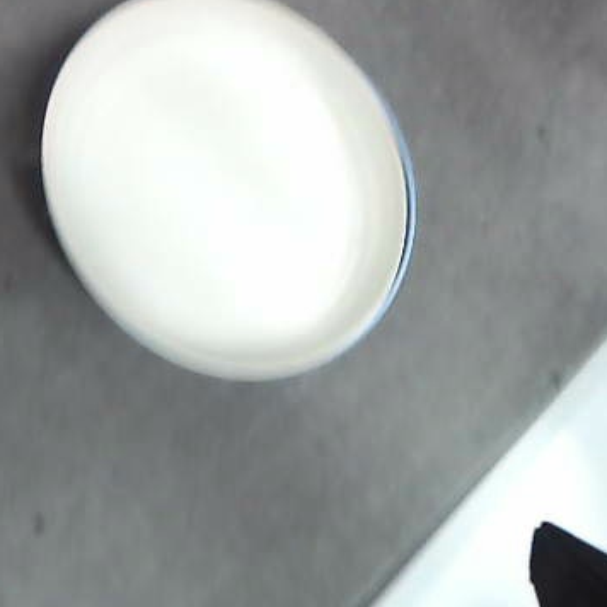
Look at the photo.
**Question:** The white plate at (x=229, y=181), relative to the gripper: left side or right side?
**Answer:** left

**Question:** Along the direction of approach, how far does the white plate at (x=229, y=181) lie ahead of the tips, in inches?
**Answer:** 12.8 in

